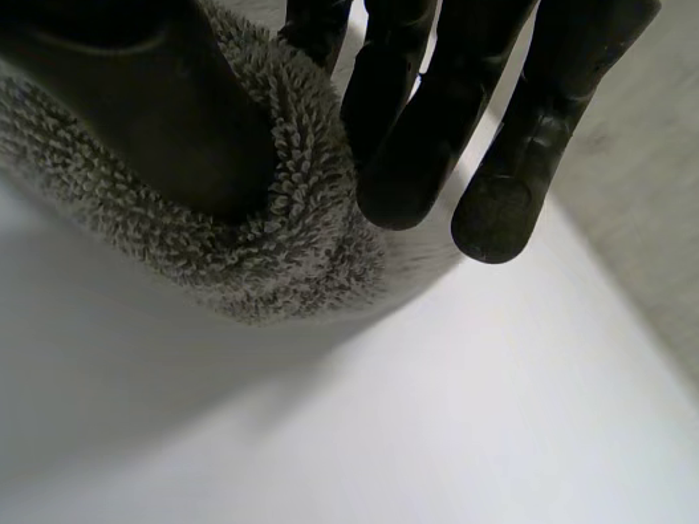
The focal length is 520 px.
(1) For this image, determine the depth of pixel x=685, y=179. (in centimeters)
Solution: 54.9
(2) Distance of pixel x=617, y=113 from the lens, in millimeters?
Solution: 567
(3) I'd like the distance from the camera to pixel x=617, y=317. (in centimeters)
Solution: 51.8
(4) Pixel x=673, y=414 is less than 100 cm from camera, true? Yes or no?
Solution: Yes
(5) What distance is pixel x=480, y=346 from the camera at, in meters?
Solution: 0.258
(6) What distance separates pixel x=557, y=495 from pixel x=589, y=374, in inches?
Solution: 5.1
